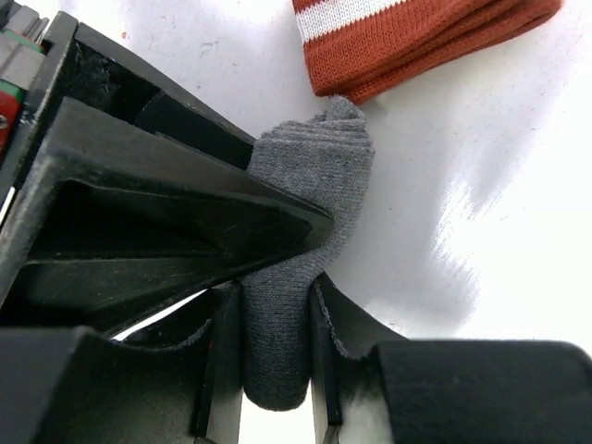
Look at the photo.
Quick one: pixel <379, 117> or pixel <26, 34>, which is farther out from the camera? pixel <379, 117>
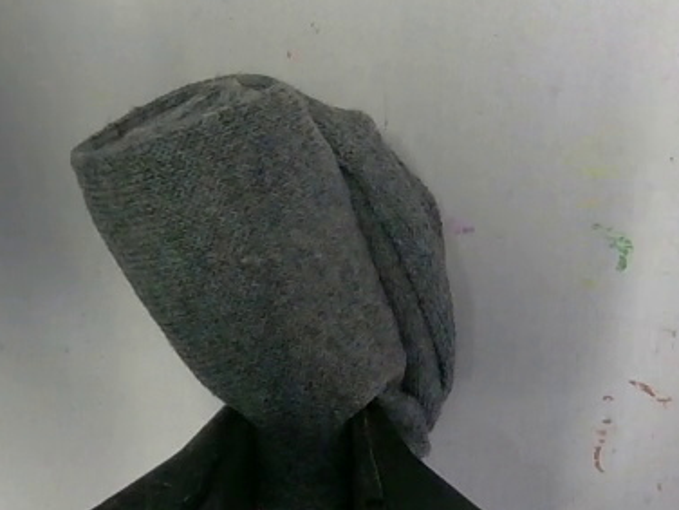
Quick one: pixel <371, 250> or pixel <132, 322>, which is farther out from the camera? pixel <132, 322>
